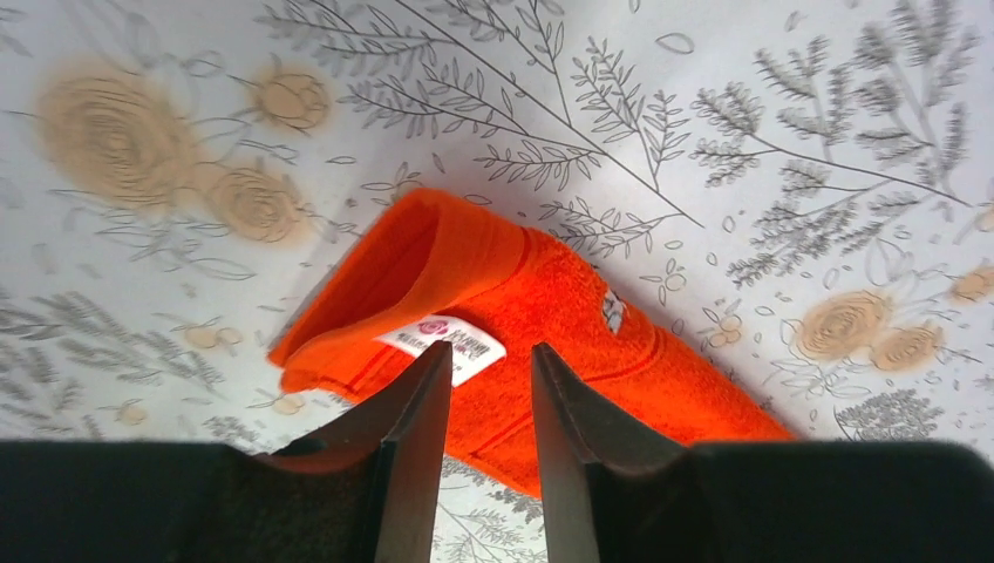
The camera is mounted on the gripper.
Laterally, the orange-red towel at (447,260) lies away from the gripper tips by 1.4cm left.
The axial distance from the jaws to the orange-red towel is 2.9cm.
